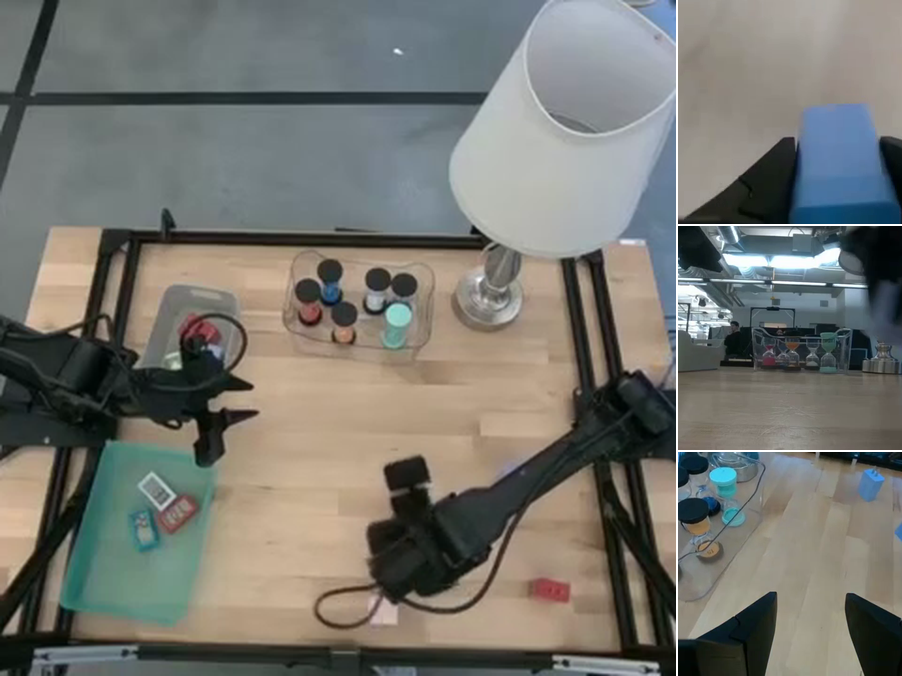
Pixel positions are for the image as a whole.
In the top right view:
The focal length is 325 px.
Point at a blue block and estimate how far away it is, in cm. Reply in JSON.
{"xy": [840, 173], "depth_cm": 8.3}
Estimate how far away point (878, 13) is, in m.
0.171
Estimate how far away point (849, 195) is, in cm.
7.5
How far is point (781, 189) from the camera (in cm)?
6.9
